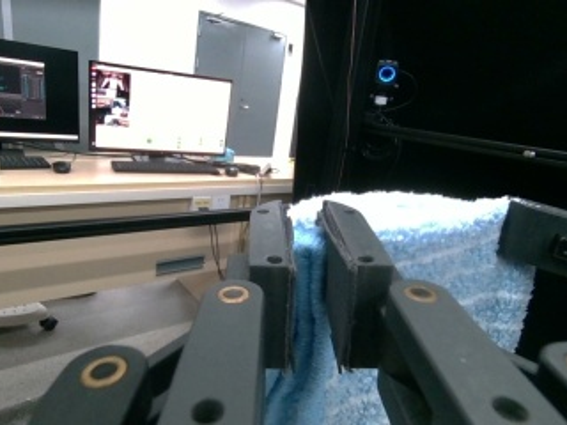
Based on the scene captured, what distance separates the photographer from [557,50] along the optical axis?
1021mm

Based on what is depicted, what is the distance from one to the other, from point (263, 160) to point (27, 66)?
1.150 m

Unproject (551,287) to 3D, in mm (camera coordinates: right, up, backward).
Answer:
(730, -206, -1082)

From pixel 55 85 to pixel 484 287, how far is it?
167.1 cm

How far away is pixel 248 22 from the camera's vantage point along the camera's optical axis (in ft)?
15.354

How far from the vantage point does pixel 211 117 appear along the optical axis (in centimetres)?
177.1

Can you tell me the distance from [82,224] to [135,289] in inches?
46.86

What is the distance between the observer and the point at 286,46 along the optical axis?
511.7cm

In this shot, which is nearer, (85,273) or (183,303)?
(85,273)

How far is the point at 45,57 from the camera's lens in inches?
54.39

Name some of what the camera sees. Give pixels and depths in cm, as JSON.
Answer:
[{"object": "office desk", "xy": [64, 192], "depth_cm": 117.6}]

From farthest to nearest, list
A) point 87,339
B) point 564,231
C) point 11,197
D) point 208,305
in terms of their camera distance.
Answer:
point 87,339, point 11,197, point 564,231, point 208,305

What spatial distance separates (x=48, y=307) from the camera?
1.769 meters

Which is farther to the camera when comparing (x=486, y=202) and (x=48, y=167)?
(x=48, y=167)

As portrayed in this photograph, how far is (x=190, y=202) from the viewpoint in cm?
146.5

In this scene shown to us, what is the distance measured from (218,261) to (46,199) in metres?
0.743

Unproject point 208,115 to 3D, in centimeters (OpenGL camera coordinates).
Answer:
(-35.0, 44.6, -175.9)

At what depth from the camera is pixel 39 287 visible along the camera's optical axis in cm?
126.1
